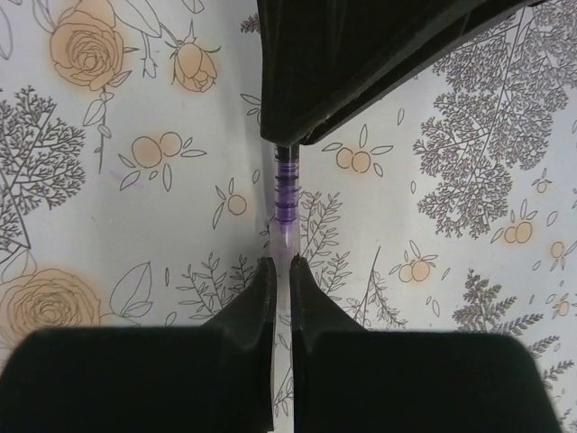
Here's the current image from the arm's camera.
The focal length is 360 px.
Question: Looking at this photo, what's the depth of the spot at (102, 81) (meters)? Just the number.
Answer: 0.136

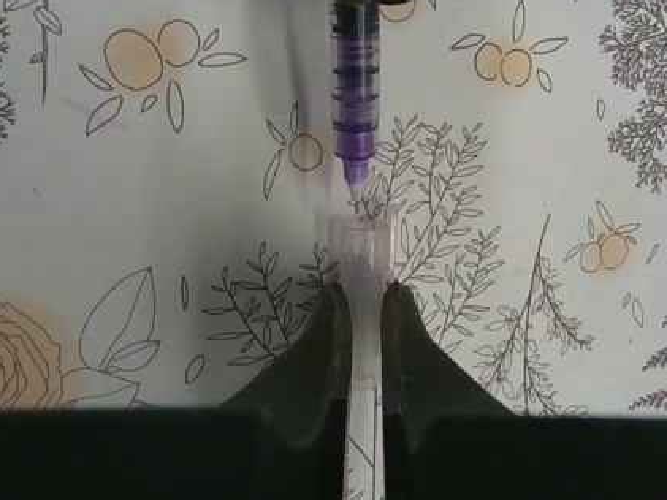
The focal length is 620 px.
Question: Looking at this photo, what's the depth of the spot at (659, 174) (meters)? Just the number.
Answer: 0.172

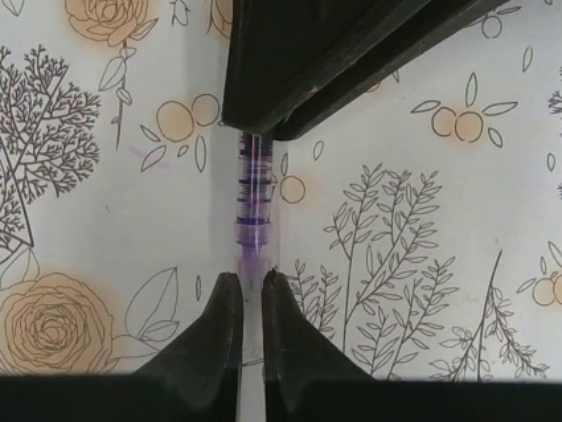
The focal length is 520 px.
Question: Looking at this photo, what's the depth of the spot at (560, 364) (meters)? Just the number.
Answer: 0.169

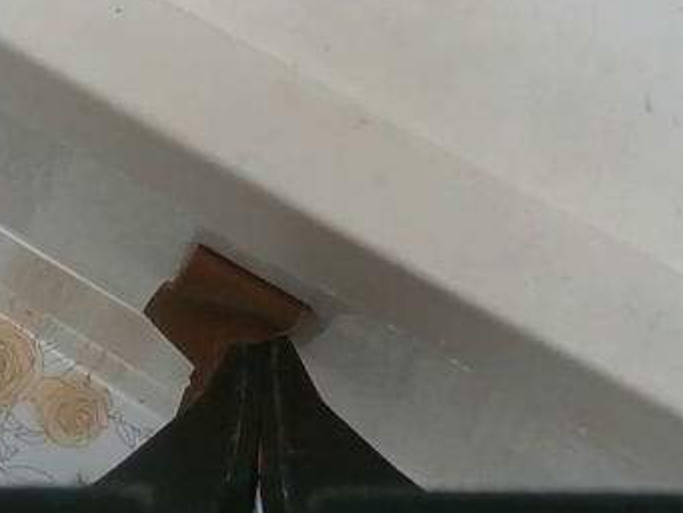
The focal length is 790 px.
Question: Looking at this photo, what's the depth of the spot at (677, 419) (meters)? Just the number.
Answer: 0.106

